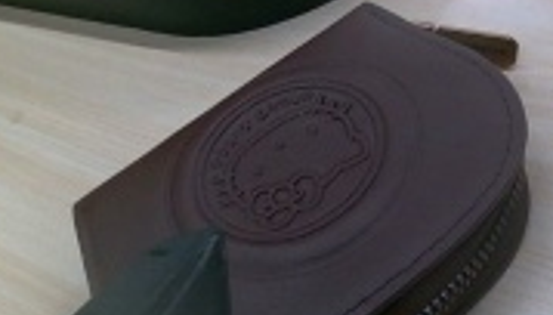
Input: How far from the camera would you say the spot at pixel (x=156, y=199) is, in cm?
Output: 17.2 centimetres
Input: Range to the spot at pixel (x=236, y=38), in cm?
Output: 24.8 centimetres
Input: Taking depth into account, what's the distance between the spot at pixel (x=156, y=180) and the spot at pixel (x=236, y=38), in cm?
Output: 8.7 centimetres
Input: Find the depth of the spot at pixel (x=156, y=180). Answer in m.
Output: 0.177 metres
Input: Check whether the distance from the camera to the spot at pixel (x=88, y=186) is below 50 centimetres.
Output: yes
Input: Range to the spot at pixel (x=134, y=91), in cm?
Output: 25.3 centimetres
